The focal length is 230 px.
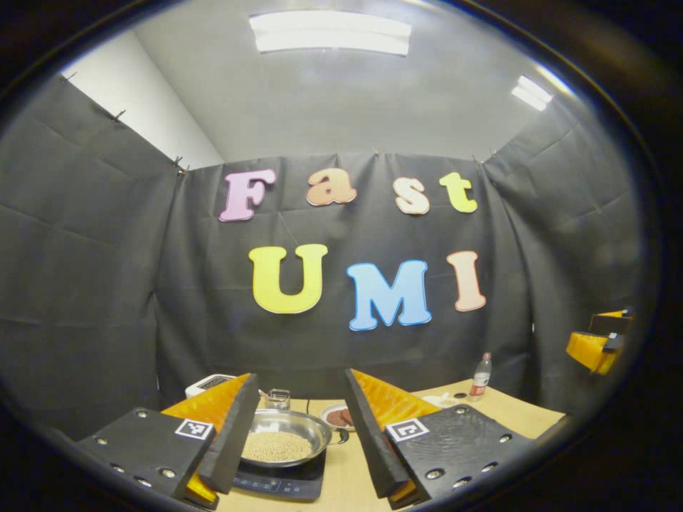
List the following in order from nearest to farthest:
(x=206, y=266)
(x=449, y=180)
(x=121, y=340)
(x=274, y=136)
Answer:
(x=121, y=340)
(x=206, y=266)
(x=449, y=180)
(x=274, y=136)

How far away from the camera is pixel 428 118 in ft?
6.43

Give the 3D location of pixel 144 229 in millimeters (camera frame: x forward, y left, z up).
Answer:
(835, 1000, 169)

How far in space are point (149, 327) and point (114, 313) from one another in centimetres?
20.9

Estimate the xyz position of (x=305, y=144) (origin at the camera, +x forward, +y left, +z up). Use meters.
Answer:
(2.460, 0.384, 1.567)

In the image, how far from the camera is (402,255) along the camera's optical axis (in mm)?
1071

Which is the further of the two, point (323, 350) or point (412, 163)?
point (412, 163)

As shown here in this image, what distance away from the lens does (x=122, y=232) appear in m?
0.69

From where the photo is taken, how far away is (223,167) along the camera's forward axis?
123.6 centimetres

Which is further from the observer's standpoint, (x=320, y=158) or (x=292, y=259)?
(x=320, y=158)

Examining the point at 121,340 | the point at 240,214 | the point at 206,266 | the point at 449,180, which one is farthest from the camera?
the point at 449,180

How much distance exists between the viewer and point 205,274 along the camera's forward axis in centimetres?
96.2

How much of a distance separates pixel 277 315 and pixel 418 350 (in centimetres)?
68.1

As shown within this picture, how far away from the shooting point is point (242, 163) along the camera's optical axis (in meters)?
1.25

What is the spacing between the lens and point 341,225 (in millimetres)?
1107

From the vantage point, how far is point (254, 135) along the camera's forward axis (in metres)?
2.26

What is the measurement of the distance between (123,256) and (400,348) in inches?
54.23

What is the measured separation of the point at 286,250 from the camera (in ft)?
3.42

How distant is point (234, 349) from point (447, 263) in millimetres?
1131

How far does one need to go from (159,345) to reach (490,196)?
2129 millimetres

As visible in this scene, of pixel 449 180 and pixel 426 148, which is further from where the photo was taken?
pixel 426 148

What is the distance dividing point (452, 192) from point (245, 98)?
7.416ft

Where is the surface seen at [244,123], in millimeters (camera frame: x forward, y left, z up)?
(2054, 1046, 1789)
